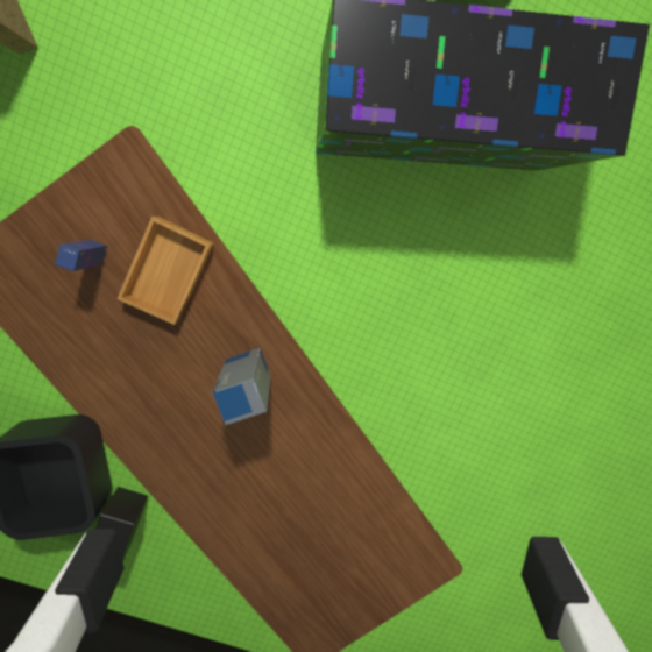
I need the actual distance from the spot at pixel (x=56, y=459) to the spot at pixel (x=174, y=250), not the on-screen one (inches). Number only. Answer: 9.9
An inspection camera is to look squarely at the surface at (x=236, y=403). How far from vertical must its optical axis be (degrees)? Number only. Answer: 0
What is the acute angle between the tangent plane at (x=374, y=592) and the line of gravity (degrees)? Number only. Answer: 90
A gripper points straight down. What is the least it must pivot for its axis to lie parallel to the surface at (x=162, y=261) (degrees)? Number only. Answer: 90
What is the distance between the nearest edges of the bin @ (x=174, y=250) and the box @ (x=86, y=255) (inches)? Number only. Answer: 1.2
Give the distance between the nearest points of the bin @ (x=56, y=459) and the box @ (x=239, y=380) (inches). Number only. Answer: 5.9
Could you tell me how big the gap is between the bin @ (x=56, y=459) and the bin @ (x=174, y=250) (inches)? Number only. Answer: 5.3
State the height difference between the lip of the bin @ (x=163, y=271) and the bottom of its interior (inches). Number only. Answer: 0.8
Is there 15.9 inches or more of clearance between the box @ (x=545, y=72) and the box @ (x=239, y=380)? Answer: No
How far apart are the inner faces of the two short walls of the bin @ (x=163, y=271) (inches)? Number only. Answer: 3.1
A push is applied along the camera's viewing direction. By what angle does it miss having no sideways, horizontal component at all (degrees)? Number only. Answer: 13
